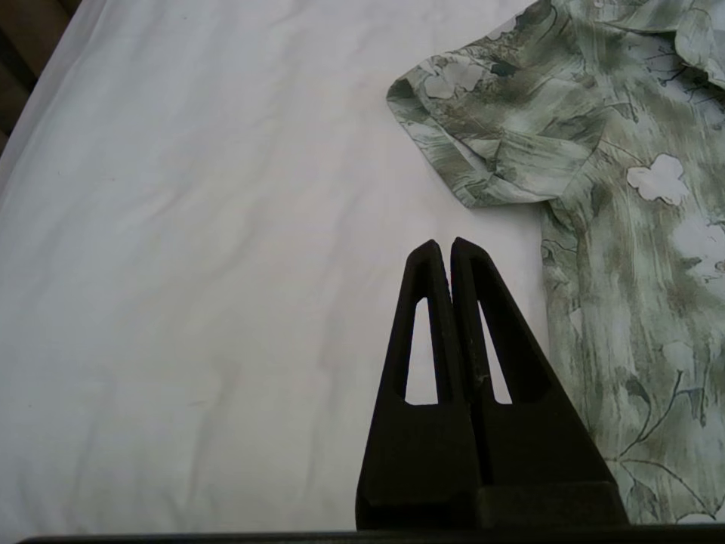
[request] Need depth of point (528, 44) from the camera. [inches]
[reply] 15.2 inches.
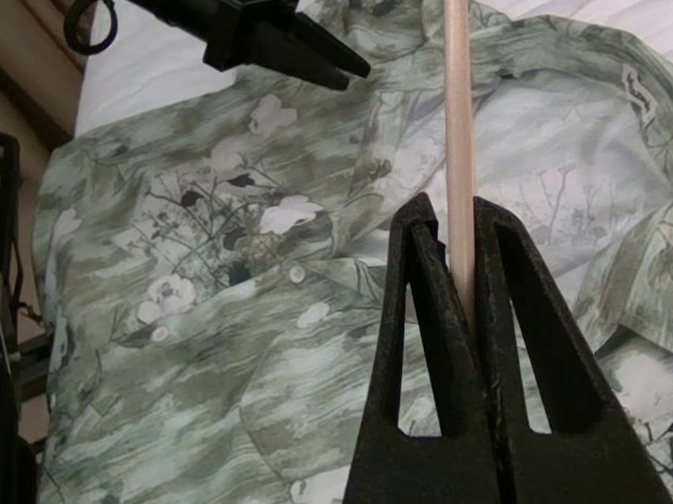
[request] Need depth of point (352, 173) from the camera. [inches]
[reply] 20.2 inches.
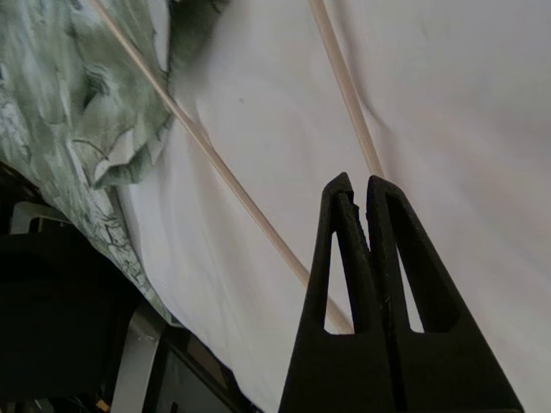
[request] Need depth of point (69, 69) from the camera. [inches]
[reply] 11.5 inches.
